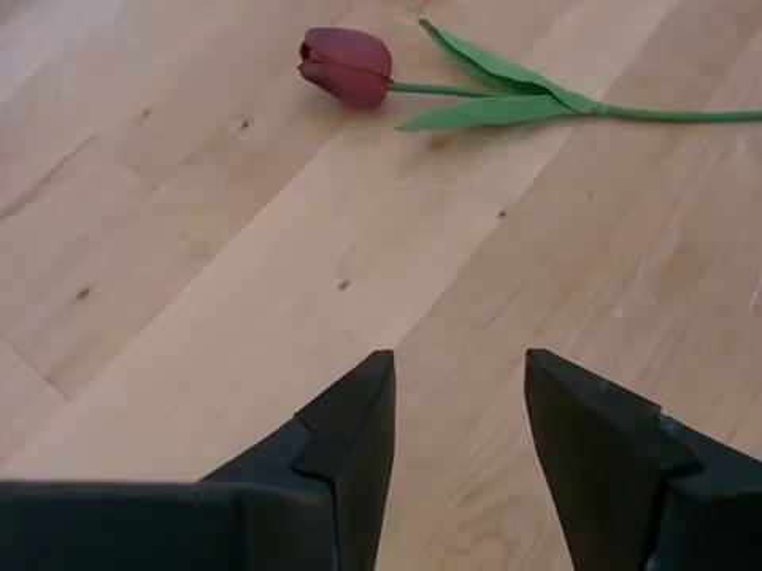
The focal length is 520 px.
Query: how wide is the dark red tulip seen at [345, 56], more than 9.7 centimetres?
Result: no
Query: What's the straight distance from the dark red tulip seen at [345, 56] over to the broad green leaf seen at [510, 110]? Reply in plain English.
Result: The broad green leaf seen at [510, 110] lies at a distance from the dark red tulip seen at [345, 56] of about 8.9 centimetres.
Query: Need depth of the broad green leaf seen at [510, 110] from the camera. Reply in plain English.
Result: The z-distance from the camera to the broad green leaf seen at [510, 110] is 26.9 centimetres.
